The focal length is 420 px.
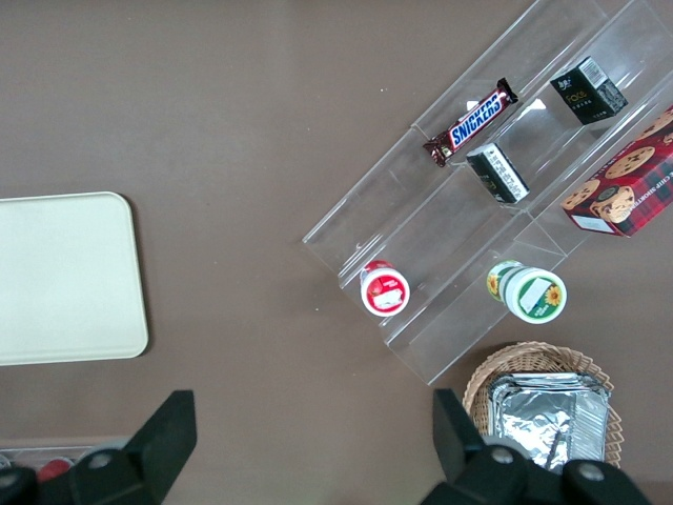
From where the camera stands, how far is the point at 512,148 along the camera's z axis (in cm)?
59.6

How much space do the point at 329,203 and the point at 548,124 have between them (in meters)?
0.325

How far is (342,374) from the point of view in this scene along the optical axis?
0.654 metres

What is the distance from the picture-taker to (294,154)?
60.4 centimetres

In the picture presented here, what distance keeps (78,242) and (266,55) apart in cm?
39.0

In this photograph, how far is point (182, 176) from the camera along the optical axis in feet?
2.008

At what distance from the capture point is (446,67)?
1.916 feet

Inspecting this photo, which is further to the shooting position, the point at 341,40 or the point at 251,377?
the point at 251,377

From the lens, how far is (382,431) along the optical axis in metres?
0.665

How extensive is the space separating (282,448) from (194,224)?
1.249 ft

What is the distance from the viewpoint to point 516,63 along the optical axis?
22.77 inches

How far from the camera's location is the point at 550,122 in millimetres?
583

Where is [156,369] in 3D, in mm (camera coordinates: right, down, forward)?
(-293, 189, 657)

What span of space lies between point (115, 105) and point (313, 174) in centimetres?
29.7

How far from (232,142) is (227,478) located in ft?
1.739

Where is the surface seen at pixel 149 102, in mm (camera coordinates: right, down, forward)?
(-274, -209, 596)

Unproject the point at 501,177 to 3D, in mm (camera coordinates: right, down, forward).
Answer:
(162, -74, 429)

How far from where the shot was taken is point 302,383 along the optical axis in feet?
2.156

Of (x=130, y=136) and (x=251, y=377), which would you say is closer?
(x=130, y=136)

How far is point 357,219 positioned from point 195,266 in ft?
0.835
